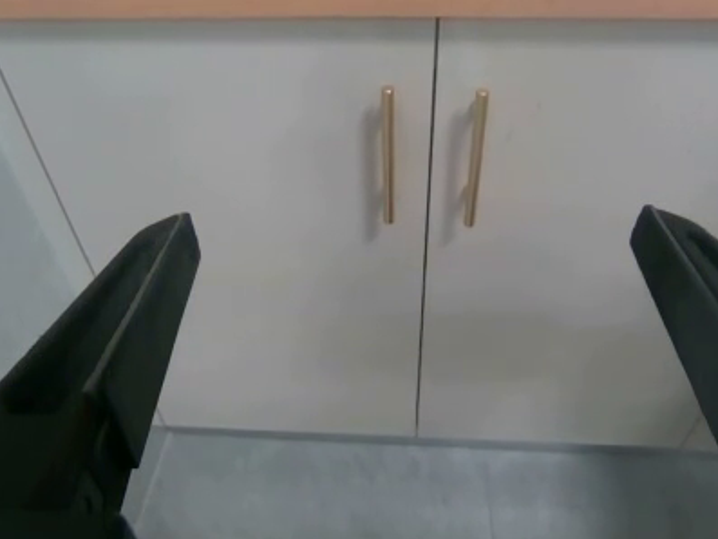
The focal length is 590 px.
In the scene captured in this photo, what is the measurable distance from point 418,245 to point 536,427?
16.01 inches

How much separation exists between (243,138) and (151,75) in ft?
0.318

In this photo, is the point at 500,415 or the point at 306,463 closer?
the point at 500,415

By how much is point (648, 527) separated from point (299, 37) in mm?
890

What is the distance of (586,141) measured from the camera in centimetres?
52.4

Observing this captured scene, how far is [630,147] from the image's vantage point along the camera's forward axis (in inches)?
20.63

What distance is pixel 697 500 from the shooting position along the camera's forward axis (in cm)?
92.5

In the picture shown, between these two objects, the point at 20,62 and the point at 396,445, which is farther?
the point at 396,445

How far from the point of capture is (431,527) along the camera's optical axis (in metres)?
0.922

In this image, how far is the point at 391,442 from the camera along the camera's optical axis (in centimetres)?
101.9

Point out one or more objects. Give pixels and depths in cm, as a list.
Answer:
- cabinet doors [438,234]: 61.9 cm

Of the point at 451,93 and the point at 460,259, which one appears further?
the point at 460,259

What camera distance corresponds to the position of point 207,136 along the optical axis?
21.93 inches

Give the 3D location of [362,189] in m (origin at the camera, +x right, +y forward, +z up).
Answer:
(0.004, 0.585, 0.080)

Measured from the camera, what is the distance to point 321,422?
897 millimetres

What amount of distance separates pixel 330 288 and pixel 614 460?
24.56 inches

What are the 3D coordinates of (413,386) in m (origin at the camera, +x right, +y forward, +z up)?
(0.077, 0.817, -0.164)

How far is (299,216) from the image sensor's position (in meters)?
0.617
